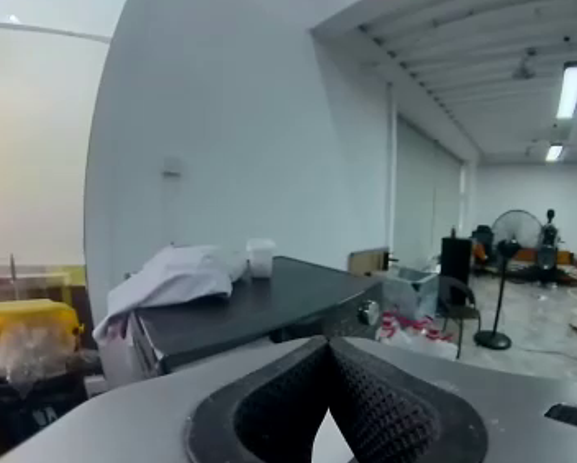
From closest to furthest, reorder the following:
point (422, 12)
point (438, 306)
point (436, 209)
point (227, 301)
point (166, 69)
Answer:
point (227, 301), point (166, 69), point (422, 12), point (438, 306), point (436, 209)

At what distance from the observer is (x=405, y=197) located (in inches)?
110.46

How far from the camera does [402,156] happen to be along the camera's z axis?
2693mm

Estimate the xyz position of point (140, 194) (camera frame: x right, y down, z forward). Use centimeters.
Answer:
(-66.3, -15.6, 103.4)

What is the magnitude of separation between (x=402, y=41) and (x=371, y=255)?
6.390 ft

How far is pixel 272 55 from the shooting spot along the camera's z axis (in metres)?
1.325

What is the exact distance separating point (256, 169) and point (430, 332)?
1.317m

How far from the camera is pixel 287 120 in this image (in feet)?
4.802

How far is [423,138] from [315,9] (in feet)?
7.965

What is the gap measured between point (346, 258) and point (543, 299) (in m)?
3.870

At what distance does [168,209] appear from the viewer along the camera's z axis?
43.98 inches

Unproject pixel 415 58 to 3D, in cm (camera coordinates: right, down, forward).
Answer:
(120.1, -169.3, 189.7)

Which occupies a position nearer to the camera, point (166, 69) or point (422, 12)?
point (166, 69)

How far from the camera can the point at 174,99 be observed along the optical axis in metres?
1.054

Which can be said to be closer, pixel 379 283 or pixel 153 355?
pixel 153 355

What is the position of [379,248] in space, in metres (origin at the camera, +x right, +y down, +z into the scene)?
(0.823, 0.163, 2.158)

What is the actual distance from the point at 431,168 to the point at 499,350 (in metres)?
2.643

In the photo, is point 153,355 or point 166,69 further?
point 166,69

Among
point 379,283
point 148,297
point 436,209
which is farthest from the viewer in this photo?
point 436,209

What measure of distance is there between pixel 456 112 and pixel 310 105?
109.26 inches

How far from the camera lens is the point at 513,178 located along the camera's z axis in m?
3.872

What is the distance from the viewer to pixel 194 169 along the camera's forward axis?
1.167 metres

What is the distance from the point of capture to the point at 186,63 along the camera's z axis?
3.438 ft
